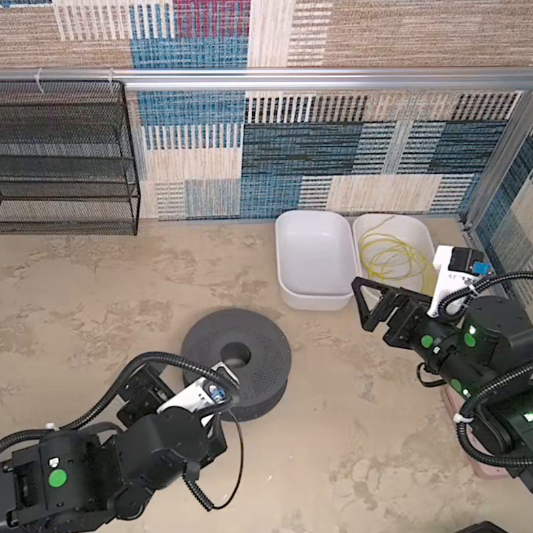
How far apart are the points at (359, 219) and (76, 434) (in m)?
0.87
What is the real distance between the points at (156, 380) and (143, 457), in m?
0.15
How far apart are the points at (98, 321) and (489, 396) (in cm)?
73.0
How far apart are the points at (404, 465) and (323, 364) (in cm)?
22.6
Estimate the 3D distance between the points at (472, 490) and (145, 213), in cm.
86.9
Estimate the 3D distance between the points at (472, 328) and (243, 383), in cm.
43.3
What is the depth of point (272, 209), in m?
1.27
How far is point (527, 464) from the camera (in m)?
0.51
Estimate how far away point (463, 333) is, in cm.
55.6
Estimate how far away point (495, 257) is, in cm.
119.8
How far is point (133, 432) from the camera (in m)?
0.47
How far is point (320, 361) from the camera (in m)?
1.00
